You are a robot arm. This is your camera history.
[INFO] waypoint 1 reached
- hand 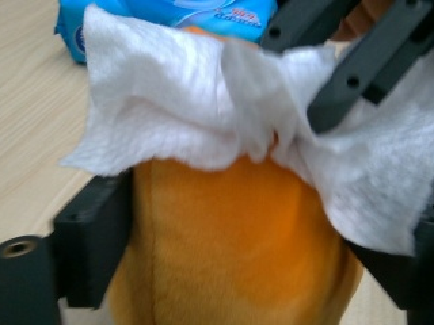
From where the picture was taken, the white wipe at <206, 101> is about 0.079 meters away.
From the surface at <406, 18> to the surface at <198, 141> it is 0.060 meters.
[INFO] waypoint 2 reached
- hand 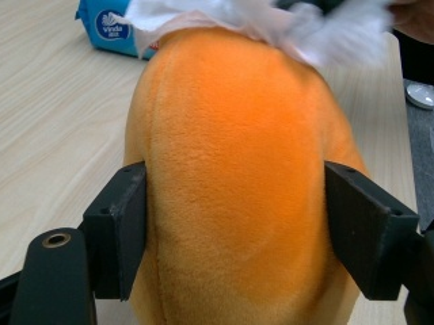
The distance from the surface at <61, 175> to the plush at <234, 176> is 0.159 meters.
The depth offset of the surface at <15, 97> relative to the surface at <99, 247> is 0.176 meters.
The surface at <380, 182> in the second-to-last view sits 0.074 meters from the camera.
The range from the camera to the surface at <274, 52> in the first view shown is 0.076 meters.
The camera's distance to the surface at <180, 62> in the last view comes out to 0.092 meters.
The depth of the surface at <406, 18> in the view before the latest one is 0.073 meters.
